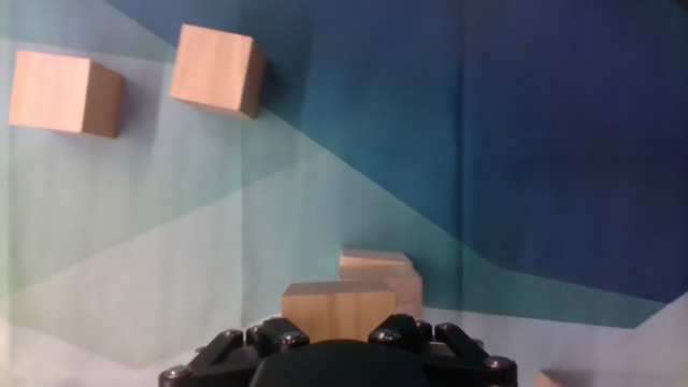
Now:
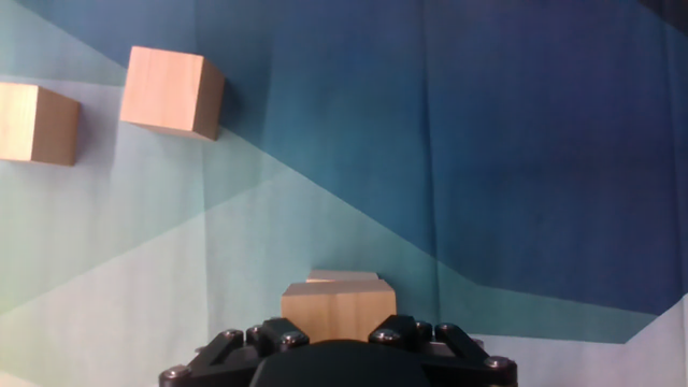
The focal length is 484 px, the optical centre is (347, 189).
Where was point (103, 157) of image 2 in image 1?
[145, 131]
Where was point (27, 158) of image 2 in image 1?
[77, 129]
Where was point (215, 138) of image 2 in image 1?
[254, 117]
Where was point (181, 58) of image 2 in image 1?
[230, 38]
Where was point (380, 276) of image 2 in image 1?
[408, 257]
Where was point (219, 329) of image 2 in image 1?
[253, 300]
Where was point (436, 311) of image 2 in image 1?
[459, 291]
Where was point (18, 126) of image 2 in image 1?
[69, 97]
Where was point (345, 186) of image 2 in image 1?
[378, 169]
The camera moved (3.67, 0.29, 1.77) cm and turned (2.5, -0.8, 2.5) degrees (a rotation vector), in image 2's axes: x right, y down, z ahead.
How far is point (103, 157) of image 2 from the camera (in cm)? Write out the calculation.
Match in image 1: (145, 131)
Lens distortion: small
With the camera's turn undone = (145, 131) rotated by (-2.5, 0.8, -2.5) degrees = (152, 161)
Shift in x = 152 - 103 = 49 px
Pixels from centre = 152 - 347 = -195 px
Depth = (focal length * move right - pixels from centre * move ahead) / shift = (484 * 3.67 - (-195) * 1.77) / 49 = (1776.28 - (-345.15)) / 49 = 2121.43 / 49 = 43.3 cm
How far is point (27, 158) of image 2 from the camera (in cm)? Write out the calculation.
Match in image 1: (77, 129)
Lens distortion: small
With the camera's turn undone = (77, 129) rotated by (-2.5, 0.8, -2.5) degrees = (85, 162)
Shift in x = 85 - 27 = 58 px
Pixels from centre = 85 - 347 = -262 px
Depth = (focal length * move right - pixels from centre * move ahead) / shift = (484 * 3.67 - (-262) * 1.77) / 58 = (1776.28 - (-463.74)) / 58 = 2240.02 / 58 = 38.6 cm
